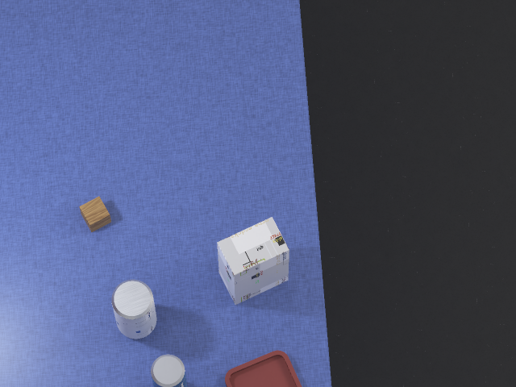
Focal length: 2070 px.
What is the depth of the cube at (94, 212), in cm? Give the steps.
Actual size ≈ 4.7 cm
Edges: (89, 201), (101, 226)
Size in pixels = √((101 - 89)² + (226 - 201)²) = 28 px
Distance = focal length · actual size / size in pixels = 2070 · 4.7 / 28 = 347.5 cm
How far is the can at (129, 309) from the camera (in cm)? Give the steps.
Actual size ≈ 6.4 cm
Edges: (114, 313), (154, 305)
Size in pixels = √((154 - 114)² + (313 - 305)²) = 41 px
Distance = focal length · actual size / size in pixels = 2070 · 6.4 / 41 = 323.1 cm
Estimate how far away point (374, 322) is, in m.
4.103
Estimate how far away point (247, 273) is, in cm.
327.4
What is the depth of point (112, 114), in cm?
351.7
